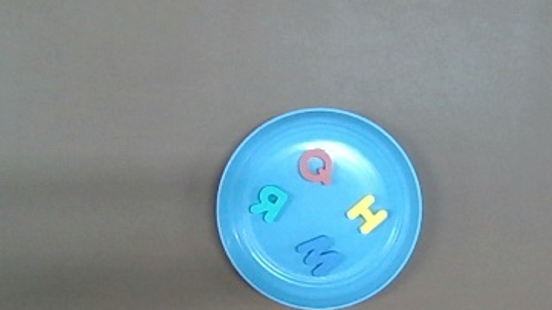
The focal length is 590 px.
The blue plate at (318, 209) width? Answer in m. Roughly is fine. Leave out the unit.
0.20
